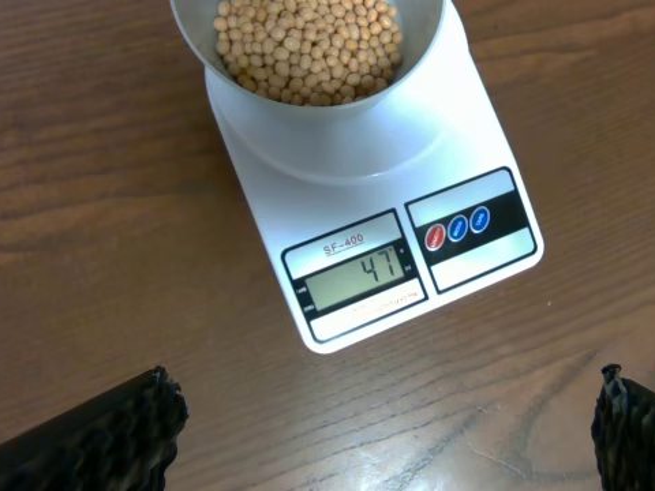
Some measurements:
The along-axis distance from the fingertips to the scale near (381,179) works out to 15.8 cm.
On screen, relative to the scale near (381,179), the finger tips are lower.
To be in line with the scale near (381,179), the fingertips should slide 0.6 cm to the left.
